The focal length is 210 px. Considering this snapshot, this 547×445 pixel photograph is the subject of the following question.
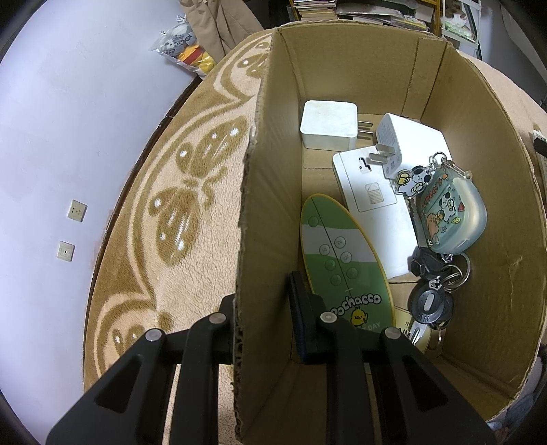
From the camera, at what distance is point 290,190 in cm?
12.9

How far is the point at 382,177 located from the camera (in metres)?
0.146

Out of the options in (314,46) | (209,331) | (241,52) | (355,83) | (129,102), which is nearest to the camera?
(209,331)

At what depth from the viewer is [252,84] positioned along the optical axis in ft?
0.874

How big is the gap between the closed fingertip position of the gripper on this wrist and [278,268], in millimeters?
31

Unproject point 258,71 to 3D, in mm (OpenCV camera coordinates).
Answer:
(-19, -246, 276)

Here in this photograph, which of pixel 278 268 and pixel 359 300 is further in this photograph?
pixel 359 300

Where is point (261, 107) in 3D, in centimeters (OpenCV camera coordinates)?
(-0.4, -4.9, 8.1)

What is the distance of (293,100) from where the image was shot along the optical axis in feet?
0.461

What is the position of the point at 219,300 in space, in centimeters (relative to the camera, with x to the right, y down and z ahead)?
(-4.6, 6.9, 17.9)

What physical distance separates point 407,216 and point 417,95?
12.2cm

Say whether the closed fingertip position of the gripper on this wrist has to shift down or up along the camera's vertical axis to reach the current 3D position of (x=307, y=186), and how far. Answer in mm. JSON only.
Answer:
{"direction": "up", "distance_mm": 67}

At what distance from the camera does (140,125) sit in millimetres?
820

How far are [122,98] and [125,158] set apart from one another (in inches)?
12.05

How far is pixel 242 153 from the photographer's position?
0.222 m

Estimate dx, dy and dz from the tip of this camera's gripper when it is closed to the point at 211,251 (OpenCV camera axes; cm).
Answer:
(-5.7, -0.8, 6.6)

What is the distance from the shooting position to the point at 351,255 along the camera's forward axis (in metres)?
0.138

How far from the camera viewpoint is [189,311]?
0.607ft

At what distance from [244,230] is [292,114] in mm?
109

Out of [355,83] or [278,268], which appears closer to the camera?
[278,268]

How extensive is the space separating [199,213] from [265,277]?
15.6cm

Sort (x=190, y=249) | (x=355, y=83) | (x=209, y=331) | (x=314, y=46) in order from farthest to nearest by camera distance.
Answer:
(x=190, y=249) → (x=355, y=83) → (x=314, y=46) → (x=209, y=331)

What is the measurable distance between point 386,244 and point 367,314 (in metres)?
0.052

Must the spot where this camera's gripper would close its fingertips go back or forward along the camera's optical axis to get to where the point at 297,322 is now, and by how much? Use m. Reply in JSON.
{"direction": "back", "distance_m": 0.052}

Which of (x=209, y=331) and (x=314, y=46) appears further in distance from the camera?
(x=314, y=46)

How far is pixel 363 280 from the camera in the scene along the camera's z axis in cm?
13.1

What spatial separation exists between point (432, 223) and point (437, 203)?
0.014m
